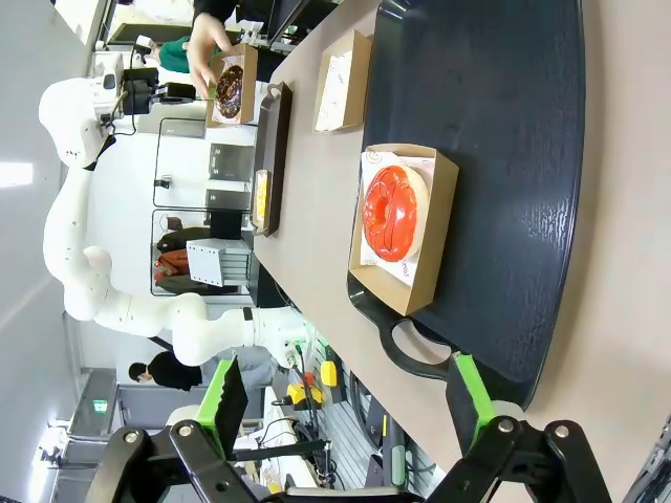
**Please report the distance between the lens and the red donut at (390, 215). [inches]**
13.8in

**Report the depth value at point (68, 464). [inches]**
22.1in

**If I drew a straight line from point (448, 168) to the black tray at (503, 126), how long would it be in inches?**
2.4in

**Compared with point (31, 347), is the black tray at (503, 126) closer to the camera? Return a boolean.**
True

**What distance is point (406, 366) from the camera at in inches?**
12.7in

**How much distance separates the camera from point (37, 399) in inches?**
98.9in

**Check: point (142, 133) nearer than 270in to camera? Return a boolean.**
True

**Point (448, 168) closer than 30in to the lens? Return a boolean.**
True

